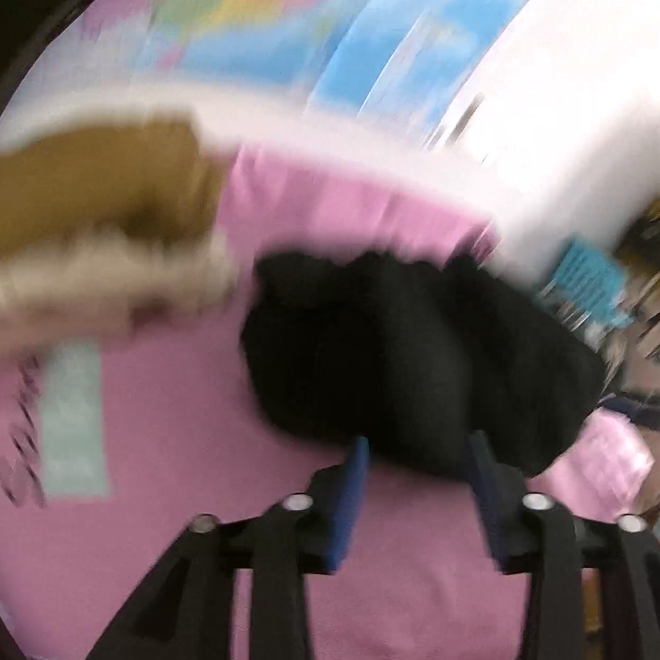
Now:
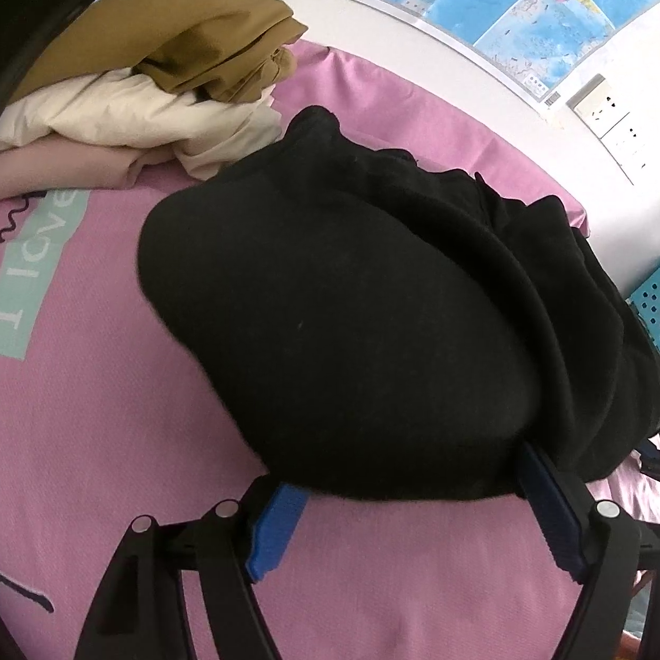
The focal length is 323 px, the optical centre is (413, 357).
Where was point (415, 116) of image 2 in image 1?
[322, 190]
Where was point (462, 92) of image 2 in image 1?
[358, 155]
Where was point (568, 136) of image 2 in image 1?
[458, 162]
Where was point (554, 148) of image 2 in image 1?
[448, 177]
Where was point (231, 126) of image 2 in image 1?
[198, 269]
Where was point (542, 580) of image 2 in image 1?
hidden
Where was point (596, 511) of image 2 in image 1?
on the gripper
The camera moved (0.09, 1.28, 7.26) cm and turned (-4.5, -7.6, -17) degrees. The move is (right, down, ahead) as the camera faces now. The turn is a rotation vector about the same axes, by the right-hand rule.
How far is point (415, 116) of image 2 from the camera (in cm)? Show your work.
Match in image 1: (322, 190)
Lens distortion: too large to triangulate
Depth by eye ≈ 32.7 cm
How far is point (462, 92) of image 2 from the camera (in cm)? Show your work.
Match in image 1: (358, 155)
Lens distortion: too large to triangulate
Depth by eye ≈ 31.7 cm
